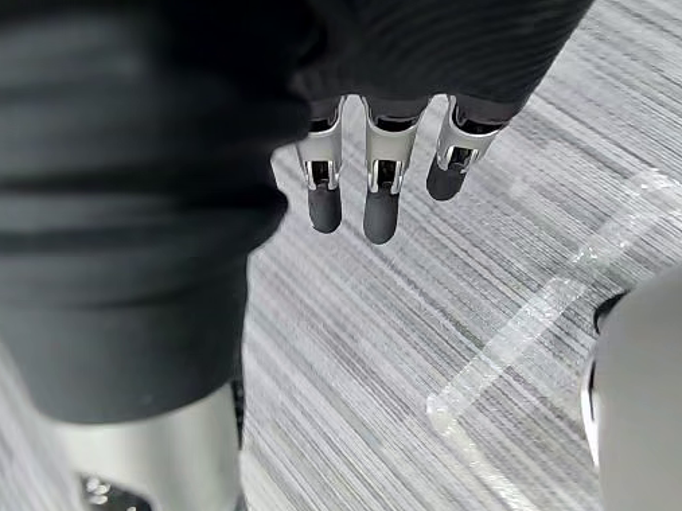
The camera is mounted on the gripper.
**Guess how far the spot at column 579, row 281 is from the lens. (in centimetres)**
Its depth is about 49.1 centimetres.

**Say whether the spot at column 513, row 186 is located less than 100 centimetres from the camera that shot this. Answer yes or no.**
yes

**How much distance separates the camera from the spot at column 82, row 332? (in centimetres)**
Around 5.1 centimetres.

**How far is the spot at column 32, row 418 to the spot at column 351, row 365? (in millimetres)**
Straight line: 950 millimetres.

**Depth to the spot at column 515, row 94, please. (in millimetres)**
102 millimetres from the camera.

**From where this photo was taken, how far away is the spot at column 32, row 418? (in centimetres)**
About 106.6 centimetres from the camera.

